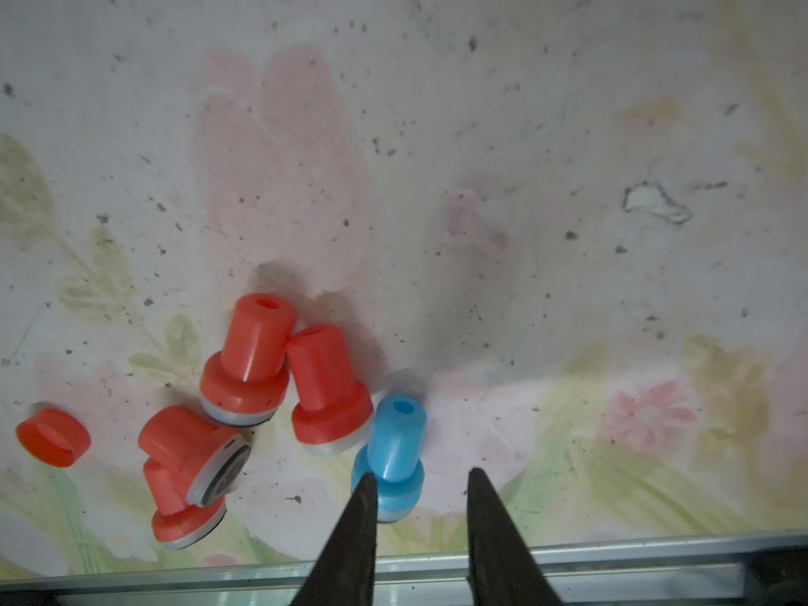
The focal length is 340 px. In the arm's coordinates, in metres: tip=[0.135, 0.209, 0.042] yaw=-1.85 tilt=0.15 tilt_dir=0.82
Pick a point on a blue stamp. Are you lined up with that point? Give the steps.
Blue stamp: pixel (394, 446)
Spot straight below the gripper: (430, 426)
Gap right in the picture ≈ -0.011 m
Gap up in the picture ≈ -0.001 m
Picture right, in the arm's axes = (cos(yaw), sin(yaw)) = (cos(-1.85), sin(-1.85)) = (-0.276, -0.961)
Picture up, in the arm's axes = (-sin(yaw), cos(yaw)) = (0.961, -0.276)
Move = gap right × picture right + gap up × picture up = -0.011 × (-0.276, -0.961) + (-0.001) × (0.961, -0.276) = (0.002, 0.011) m
Target = tip + move = (0.135, 0.209) + (0.002, 0.011) = (0.137, 0.220) m
Distance to move = √(0.002² + 0.011²) = 0.011 m
Lined up (within 0.02 m)? 0.011 < 0.02, so yes
